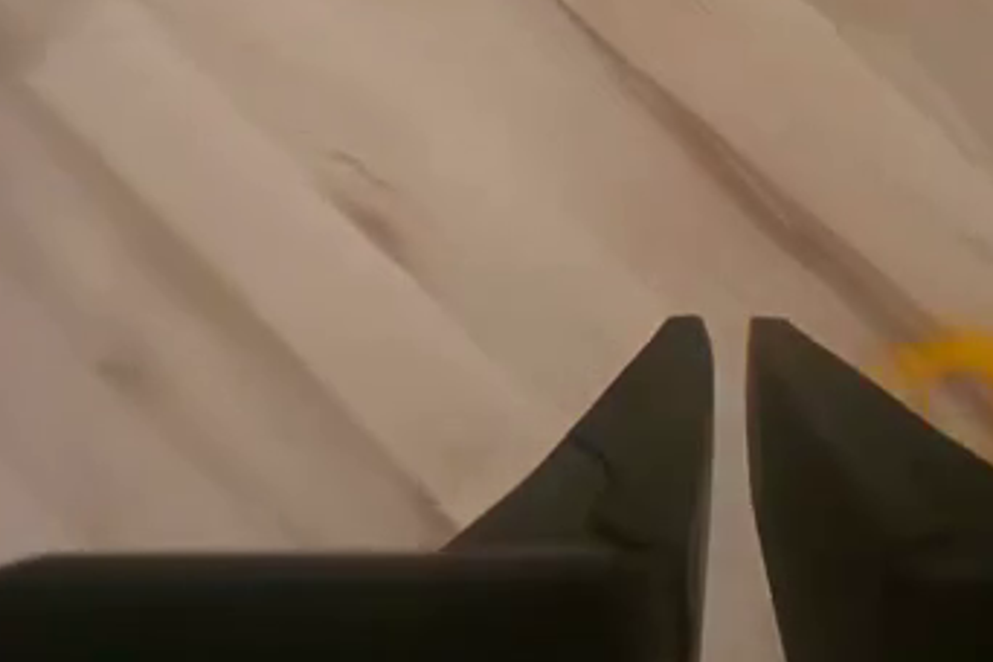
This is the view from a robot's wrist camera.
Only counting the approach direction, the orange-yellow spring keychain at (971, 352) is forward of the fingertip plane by 14 centimetres.
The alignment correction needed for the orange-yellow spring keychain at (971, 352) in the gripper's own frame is 8 centimetres to the right and 8 centimetres down.
